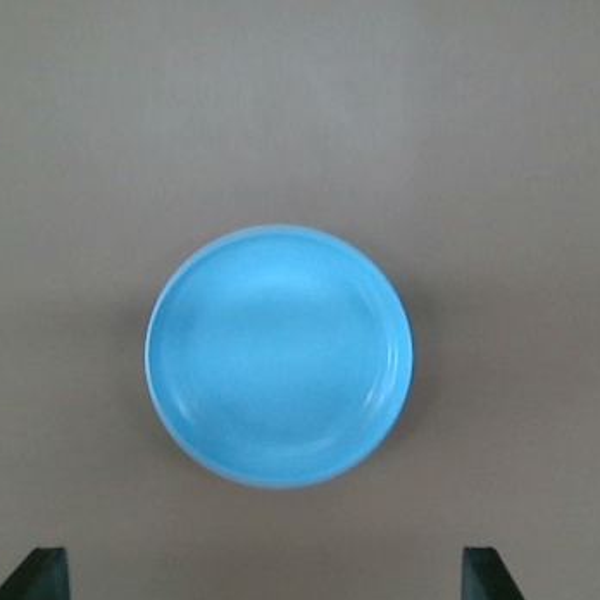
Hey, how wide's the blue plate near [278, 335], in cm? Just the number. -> 19.6
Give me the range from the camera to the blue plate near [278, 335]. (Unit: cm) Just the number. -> 50.8
